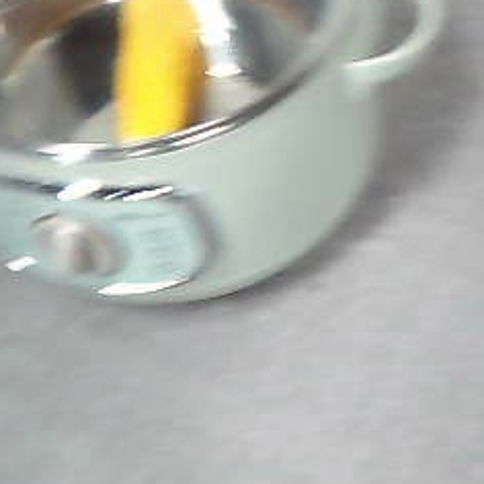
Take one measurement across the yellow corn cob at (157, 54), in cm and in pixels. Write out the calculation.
True size ≈ 4.6 cm
Opposite edges: (119, 54), (202, 54)
Size in the image = 202 − 119 = 83 px
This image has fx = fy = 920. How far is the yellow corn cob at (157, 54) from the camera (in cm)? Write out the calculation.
Depth = focal length × true size / size in the image = 920 × 4.6 / 83 = 51.0 cm
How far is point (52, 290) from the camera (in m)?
0.523
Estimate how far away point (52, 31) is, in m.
0.508
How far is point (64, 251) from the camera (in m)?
0.413
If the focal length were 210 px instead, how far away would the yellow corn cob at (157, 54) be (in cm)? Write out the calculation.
Depth = focal length × true size / size in the image = 210 × 4.6 / 83 = 11.6 cm
